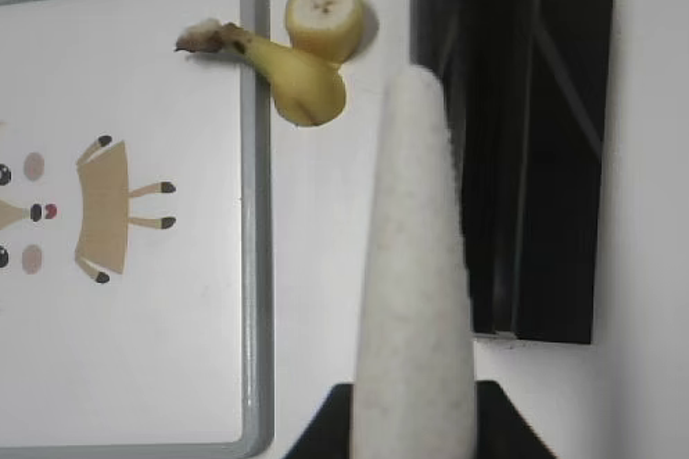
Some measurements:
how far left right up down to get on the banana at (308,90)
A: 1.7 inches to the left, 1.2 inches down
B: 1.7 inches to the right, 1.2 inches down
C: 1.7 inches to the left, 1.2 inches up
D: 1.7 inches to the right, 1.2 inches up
C
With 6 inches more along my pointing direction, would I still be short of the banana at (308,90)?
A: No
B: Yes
B
